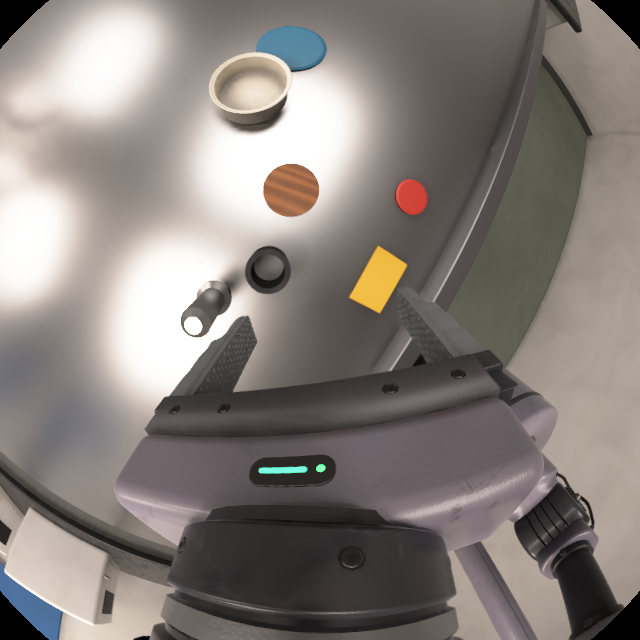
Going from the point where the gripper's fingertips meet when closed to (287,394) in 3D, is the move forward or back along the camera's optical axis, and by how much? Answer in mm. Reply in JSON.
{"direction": "back", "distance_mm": 112}

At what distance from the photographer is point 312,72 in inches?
9.55

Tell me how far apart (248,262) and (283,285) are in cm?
5.1

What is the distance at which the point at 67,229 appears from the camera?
248 millimetres

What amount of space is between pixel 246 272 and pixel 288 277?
0.052 meters

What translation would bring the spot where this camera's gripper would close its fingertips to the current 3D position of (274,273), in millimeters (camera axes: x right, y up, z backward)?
(-67, 63, -161)

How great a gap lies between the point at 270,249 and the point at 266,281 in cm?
6.3

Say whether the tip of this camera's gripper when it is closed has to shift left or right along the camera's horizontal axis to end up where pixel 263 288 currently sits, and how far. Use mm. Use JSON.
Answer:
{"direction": "left", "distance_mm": 72}

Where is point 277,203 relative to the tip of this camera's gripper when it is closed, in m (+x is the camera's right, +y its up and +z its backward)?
(-0.059, 0.153, -0.124)

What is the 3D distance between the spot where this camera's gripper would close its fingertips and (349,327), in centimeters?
21.7

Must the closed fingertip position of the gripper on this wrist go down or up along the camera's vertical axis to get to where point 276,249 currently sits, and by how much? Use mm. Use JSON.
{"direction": "up", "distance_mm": 84}

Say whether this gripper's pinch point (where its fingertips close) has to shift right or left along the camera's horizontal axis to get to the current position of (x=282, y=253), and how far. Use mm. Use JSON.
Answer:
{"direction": "left", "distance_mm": 48}

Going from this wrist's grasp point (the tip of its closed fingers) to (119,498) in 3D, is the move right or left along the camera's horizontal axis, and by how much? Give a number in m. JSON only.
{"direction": "left", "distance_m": 0.057}

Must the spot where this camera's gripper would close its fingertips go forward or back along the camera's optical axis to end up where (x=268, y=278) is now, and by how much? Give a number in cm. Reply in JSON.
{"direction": "forward", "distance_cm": 16.2}

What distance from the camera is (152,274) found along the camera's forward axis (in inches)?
12.28

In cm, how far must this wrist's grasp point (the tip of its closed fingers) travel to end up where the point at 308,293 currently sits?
18.5

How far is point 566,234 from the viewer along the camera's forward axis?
1.482 metres

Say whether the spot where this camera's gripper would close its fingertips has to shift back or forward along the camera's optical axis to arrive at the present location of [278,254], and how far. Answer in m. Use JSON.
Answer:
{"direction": "forward", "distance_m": 0.105}

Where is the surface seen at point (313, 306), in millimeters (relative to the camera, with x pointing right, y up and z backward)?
(-10, 20, -375)

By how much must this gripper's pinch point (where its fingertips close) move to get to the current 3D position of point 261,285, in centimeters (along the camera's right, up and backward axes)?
(-7.6, 4.1, -12.5)
